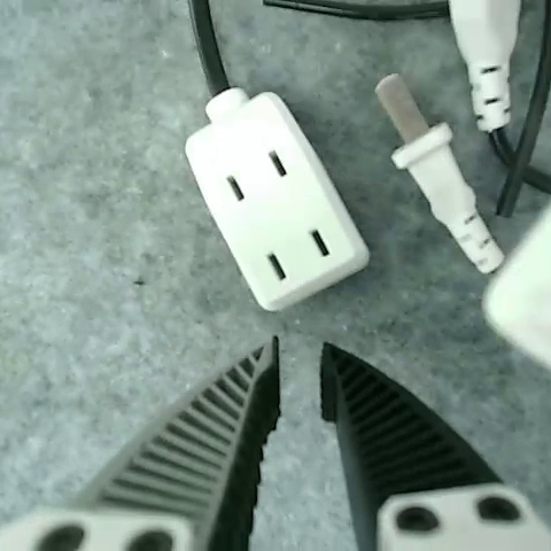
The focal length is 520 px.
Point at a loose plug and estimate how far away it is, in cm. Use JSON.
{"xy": [436, 165], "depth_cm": 11.8}
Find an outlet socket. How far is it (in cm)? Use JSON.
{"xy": [274, 212], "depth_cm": 11.9}
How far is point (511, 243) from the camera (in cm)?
12.6
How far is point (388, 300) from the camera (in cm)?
13.3
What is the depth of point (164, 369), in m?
0.145
